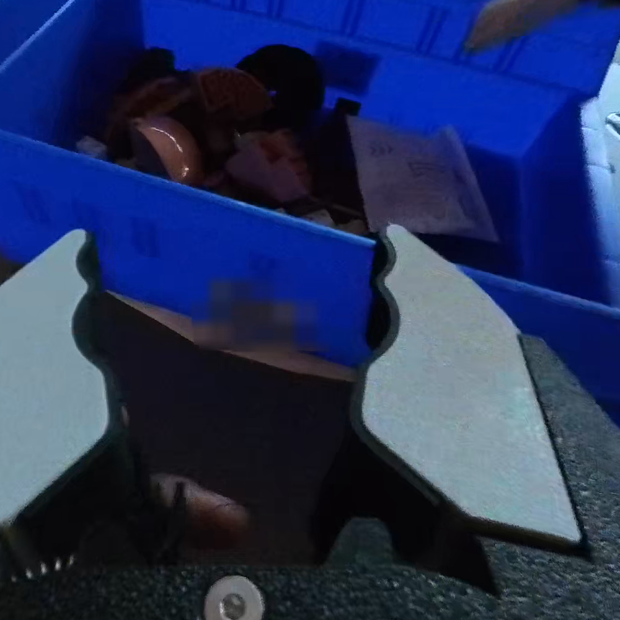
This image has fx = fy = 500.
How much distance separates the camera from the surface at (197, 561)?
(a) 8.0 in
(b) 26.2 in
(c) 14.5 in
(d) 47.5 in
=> (a)
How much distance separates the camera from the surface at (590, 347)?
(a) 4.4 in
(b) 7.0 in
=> (b)
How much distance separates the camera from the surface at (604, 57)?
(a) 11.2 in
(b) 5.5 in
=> (a)
